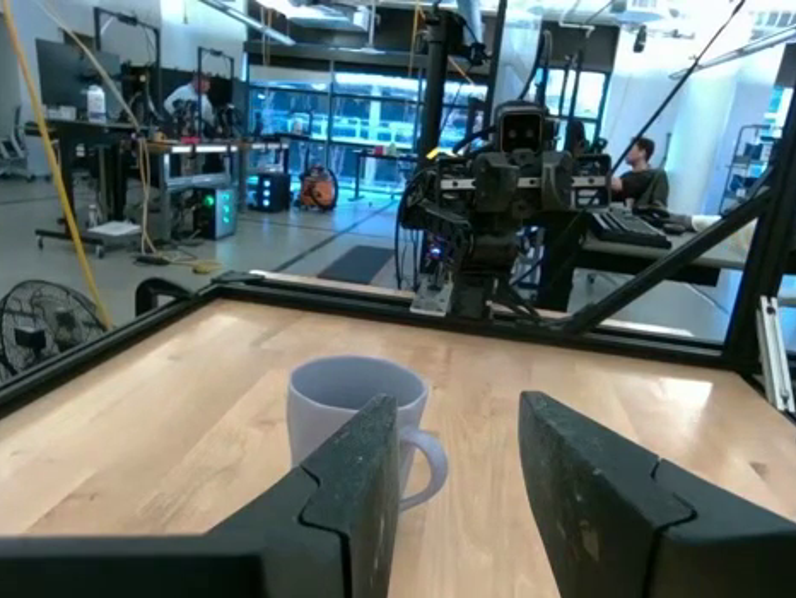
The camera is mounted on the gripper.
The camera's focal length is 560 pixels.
To be in line with the cup at (337, 383), the fingertips should slide 2 inches to the left.
The picture puts the cup at (337, 383) at a depth of 15 inches.
